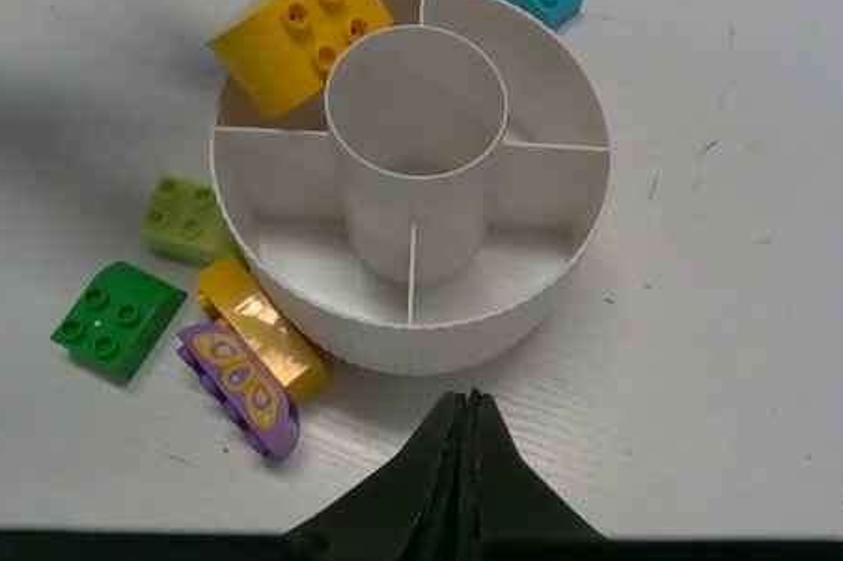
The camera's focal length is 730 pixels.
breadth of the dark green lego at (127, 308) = 4 centimeters
